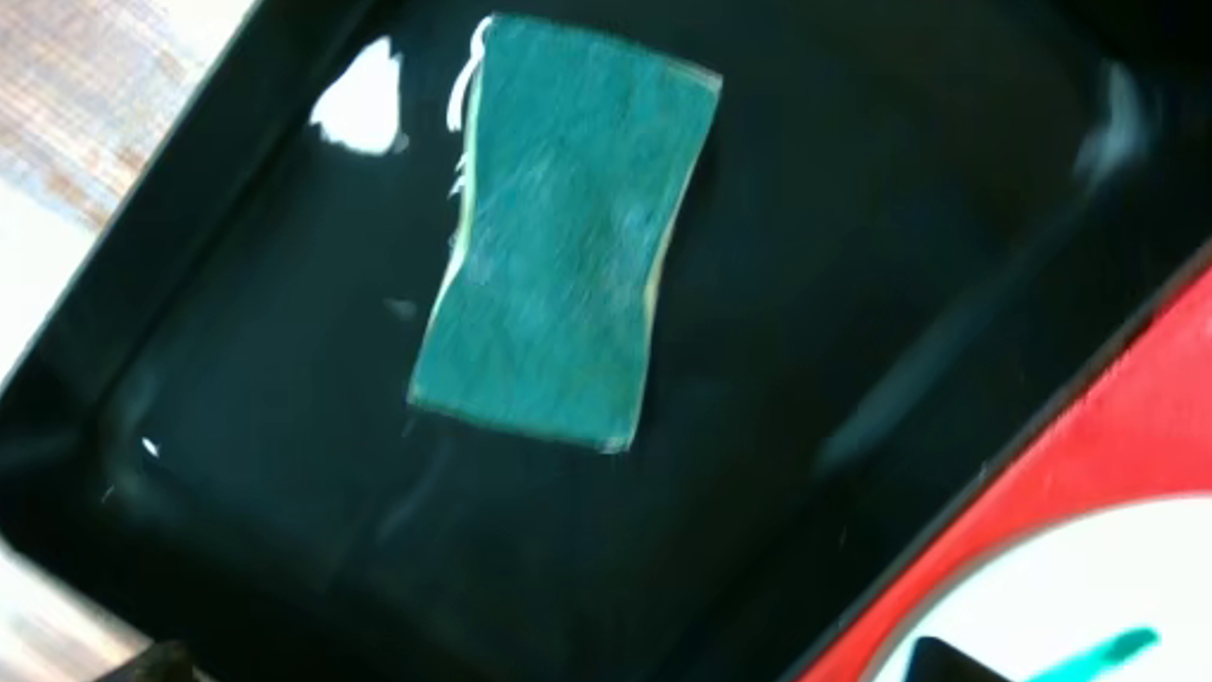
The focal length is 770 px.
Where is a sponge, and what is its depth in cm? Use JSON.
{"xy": [592, 110], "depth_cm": 16.8}
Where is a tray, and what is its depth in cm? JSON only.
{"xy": [509, 609], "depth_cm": 22.6}
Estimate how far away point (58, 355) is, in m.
0.180
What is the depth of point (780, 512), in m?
0.220
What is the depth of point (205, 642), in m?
0.203
